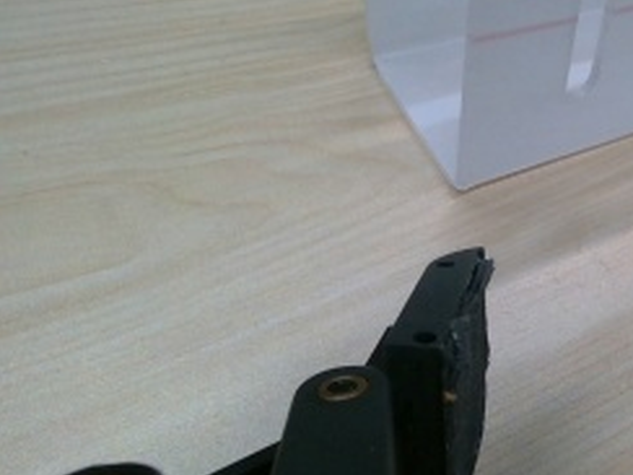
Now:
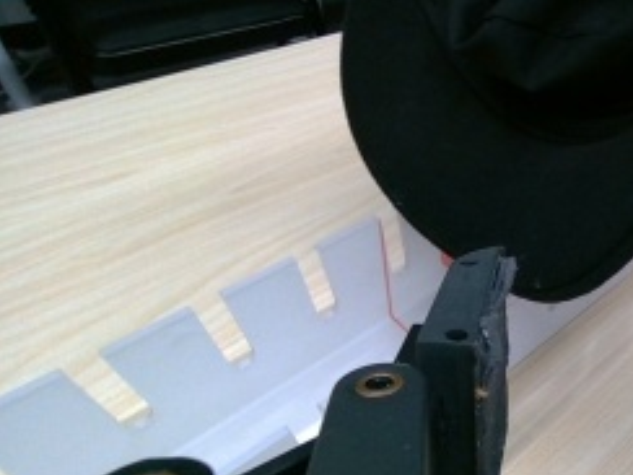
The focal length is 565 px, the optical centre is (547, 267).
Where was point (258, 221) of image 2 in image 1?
out of view
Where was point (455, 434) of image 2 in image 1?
on the gripper
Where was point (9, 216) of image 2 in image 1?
out of view
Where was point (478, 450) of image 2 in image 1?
on the gripper
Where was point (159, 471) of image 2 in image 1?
on the gripper
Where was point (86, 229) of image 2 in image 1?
out of view
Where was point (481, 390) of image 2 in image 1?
on the gripper
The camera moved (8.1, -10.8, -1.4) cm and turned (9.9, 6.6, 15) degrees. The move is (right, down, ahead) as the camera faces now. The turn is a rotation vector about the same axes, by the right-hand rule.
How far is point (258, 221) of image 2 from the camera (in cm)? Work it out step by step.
In image 1: out of view, so can't triangulate
Depth by eye ~ 32.8 cm
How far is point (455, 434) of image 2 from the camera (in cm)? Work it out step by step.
In image 1: it moves with the camera, so can't triangulate
Depth by eye ~ 7.7 cm
